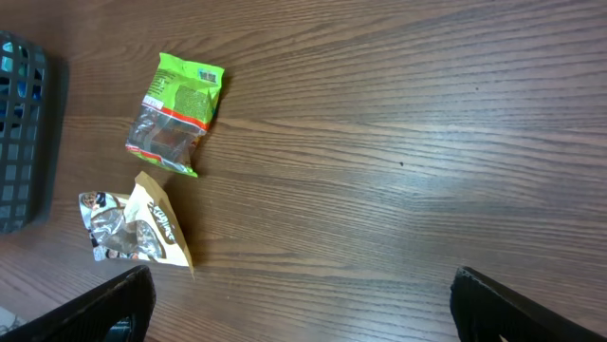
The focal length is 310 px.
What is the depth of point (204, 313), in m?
0.441
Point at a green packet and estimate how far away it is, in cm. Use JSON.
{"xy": [169, 127], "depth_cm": 43.4}
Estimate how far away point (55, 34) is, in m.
0.617
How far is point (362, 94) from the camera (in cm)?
35.4
